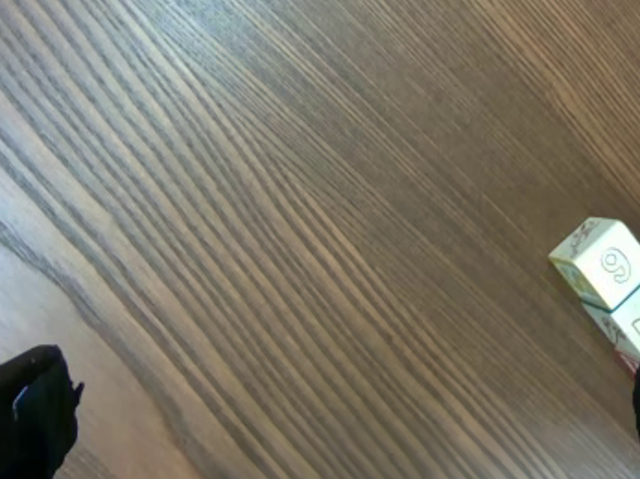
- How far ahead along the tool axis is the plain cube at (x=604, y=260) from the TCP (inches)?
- Roughly 6.1 inches
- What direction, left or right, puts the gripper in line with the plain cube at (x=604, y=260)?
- Right
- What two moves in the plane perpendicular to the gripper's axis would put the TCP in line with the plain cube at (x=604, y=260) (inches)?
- Right: 4.3 inches / down: 3.4 inches
